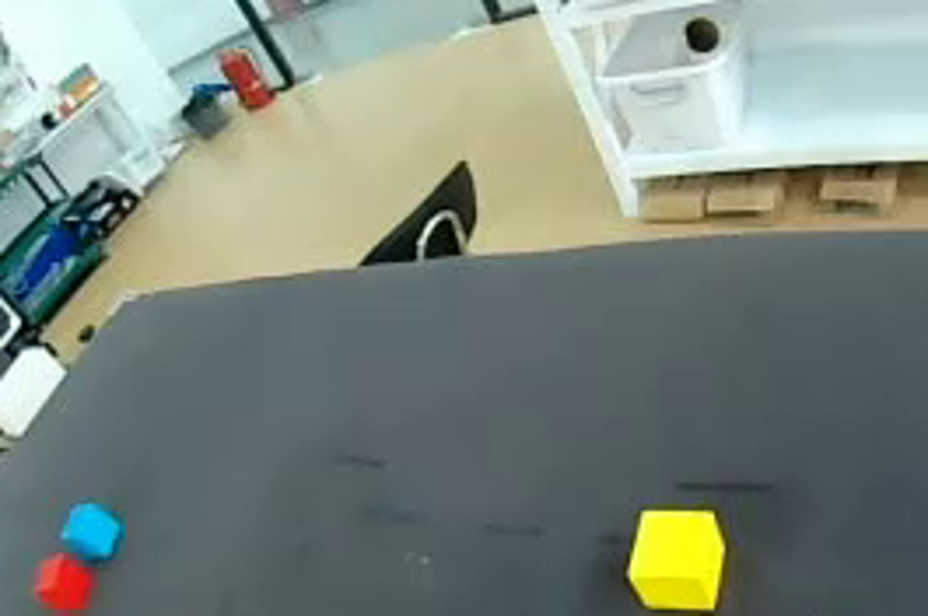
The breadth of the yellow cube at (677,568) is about 0.036 meters.
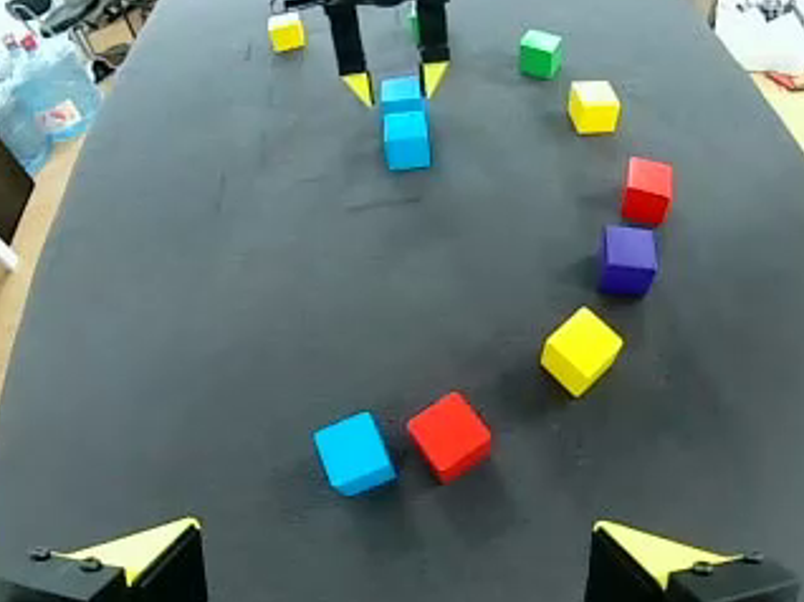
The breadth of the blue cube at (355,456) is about 0.031 meters.
